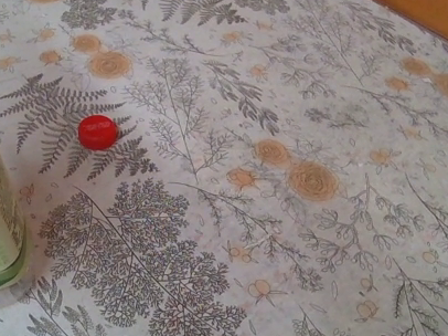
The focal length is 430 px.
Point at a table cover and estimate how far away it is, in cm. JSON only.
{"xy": [298, 201], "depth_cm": 32.1}
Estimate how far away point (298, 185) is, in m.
0.330
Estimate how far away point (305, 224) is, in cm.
30.9
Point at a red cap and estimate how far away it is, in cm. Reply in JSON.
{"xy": [97, 129], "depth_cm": 33.8}
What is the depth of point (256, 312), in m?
0.270
